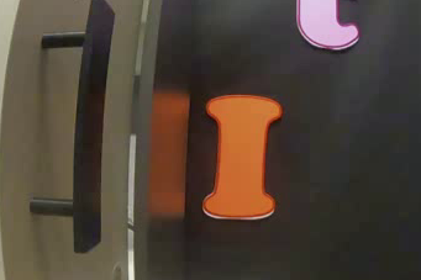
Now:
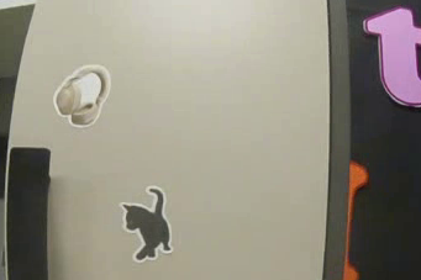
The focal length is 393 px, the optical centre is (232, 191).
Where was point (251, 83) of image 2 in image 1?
hidden
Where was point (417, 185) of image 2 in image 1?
[335, 123]
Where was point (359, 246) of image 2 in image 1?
[274, 176]
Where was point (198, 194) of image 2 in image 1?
hidden
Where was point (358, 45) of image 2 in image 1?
out of view
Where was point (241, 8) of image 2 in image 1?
out of view
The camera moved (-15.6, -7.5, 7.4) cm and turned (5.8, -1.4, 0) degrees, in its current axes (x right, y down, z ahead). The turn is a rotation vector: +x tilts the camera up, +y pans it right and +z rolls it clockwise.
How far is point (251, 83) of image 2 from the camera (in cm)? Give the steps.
In image 1: hidden, so can't triangulate
Depth ≈ 30.0 cm
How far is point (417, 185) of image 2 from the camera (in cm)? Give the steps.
In image 1: (335, 123)
Lens distortion: too large to triangulate
Depth ≈ 82.1 cm
